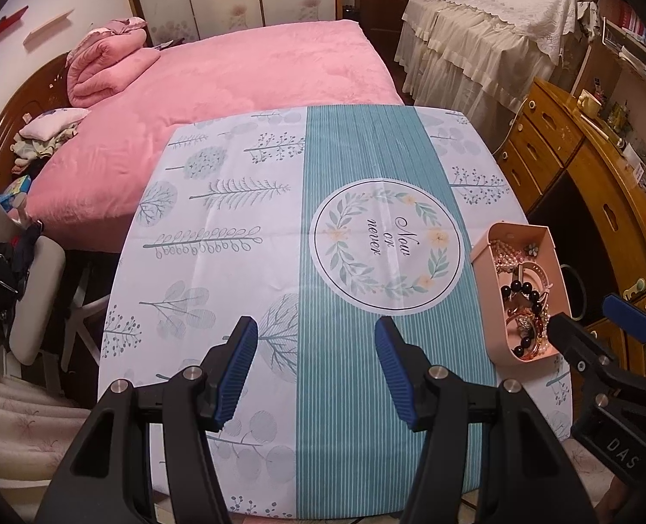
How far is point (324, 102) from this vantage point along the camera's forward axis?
2.281ft

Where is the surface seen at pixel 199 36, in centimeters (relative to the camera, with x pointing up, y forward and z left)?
(230.0, 174.1, 126.2)

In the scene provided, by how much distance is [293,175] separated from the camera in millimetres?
386

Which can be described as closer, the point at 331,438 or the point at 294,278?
the point at 331,438

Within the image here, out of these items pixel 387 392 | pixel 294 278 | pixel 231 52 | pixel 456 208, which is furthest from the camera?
pixel 231 52

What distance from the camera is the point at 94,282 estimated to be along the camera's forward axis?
95.1cm

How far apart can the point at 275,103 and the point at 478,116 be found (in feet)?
2.95

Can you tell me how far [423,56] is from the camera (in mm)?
1258

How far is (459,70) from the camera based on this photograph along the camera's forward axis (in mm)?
951

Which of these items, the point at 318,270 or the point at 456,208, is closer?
the point at 318,270

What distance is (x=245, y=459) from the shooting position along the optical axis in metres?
0.21

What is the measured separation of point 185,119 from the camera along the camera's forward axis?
2.322 feet

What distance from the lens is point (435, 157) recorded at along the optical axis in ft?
1.33

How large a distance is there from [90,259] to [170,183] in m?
1.10

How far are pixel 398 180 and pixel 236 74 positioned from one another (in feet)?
3.10

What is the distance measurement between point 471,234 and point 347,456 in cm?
32.1

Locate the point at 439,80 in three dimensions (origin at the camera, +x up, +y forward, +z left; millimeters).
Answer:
(1025, 1145, -676)

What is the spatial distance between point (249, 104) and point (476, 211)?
0.74m

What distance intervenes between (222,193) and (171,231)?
3.85 inches

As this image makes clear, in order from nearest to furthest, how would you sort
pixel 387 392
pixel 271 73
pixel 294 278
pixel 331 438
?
pixel 331 438 → pixel 387 392 → pixel 294 278 → pixel 271 73

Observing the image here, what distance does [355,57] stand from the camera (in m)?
0.89

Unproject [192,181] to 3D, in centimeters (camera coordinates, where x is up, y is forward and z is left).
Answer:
(13.3, 39.0, 21.8)

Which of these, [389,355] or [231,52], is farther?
[231,52]
